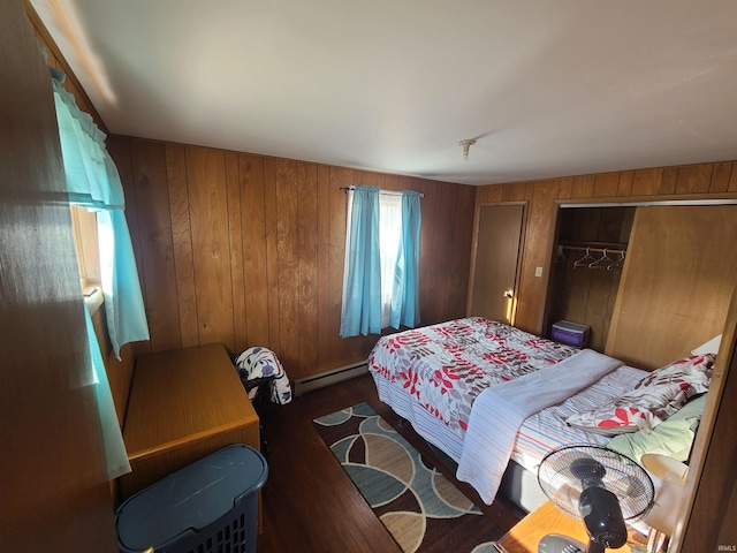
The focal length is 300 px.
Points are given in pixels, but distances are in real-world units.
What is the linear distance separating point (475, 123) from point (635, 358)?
106 inches

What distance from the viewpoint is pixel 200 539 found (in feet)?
3.58

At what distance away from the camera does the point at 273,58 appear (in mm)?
1020

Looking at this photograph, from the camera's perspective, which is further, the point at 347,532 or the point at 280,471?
the point at 280,471

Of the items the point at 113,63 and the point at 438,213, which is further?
the point at 438,213

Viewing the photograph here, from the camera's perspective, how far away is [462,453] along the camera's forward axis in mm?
1805

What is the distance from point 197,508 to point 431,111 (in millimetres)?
1976

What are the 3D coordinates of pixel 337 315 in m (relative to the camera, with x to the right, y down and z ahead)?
(-0.31, 0.39, 3.02)

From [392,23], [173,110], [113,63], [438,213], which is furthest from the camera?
[438,213]

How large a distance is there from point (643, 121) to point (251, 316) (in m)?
2.81

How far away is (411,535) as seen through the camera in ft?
5.20

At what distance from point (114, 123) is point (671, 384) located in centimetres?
344

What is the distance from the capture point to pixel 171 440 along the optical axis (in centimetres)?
134

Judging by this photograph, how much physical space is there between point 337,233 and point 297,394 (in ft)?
5.26

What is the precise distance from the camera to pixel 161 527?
3.58ft

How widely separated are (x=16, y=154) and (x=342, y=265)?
8.41ft

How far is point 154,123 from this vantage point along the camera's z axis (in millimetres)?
1714

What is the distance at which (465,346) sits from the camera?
8.47ft

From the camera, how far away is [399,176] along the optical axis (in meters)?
3.15

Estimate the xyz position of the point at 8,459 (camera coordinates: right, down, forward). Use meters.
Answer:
(-0.40, 0.20, 0.33)

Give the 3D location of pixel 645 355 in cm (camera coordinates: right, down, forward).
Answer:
(247, 70, 263)

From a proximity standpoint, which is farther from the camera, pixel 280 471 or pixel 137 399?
pixel 280 471

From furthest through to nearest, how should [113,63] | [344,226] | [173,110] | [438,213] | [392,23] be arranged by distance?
[438,213] > [344,226] > [173,110] > [113,63] > [392,23]
